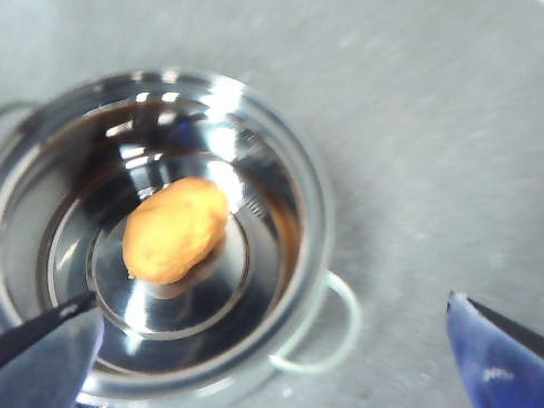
Give me the depth of the spot at x=13, y=39.
1) 55cm
2) 119cm
3) 26cm
Answer: 1) 55cm
Quick one: depth of the spot at x=48, y=264?
1) 77cm
2) 38cm
Answer: 2) 38cm
Distance of the pot near x=311, y=211 from the lens?
1) 60cm
2) 103cm
3) 35cm
4) 177cm
Answer: 3) 35cm
